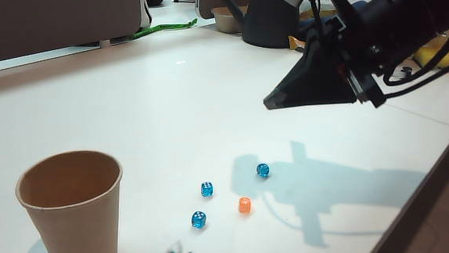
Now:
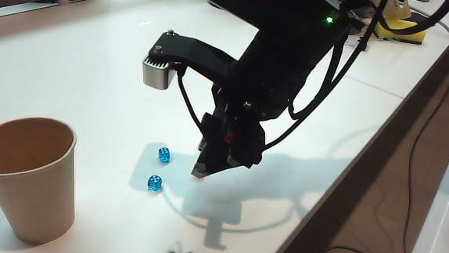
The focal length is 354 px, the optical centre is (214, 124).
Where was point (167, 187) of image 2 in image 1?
[212, 224]
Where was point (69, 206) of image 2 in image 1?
[112, 243]
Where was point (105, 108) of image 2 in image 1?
[146, 143]
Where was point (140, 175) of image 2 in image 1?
[183, 212]
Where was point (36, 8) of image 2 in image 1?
[79, 51]
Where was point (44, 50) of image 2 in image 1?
[87, 89]
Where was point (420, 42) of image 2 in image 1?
out of view
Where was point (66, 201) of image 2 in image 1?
[111, 238]
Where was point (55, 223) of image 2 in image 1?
out of view
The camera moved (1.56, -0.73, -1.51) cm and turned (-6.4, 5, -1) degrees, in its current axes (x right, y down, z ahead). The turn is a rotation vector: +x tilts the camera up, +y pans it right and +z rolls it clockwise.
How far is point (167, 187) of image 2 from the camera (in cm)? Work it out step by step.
Same point in image 1: (212, 224)
Lens distortion: small
With the camera's turn undone = (212, 224) rotated by (6.4, -5, 1) degrees = (180, 182)
Shift in x = 180 - 167 = 13 px
Pixels from centre = 180 - 214 = -34 px
Depth = (focal length * move right - pixels from centre * move ahead) / shift = (354 * 1.56 - (-34) * (-1.51)) / 13 = (552.24 - 51.34) / 13 = 500.9 / 13 = 38.5 cm
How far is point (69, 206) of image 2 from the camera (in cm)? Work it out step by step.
Same point in image 1: (112, 243)
Lens distortion: small
With the camera's turn undone = (112, 243) rotated by (6.4, -5, 1) degrees = (80, 201)
Shift in x = 80 - 69 = 11 px
Pixels from centre = 80 - 214 = -134 px
Depth = (focal length * move right - pixels from centre * move ahead) / shift = (354 * 1.56 - (-134) * (-1.51)) / 11 = (552.24 - 202.34) / 11 = 349.9 / 11 = 31.8 cm
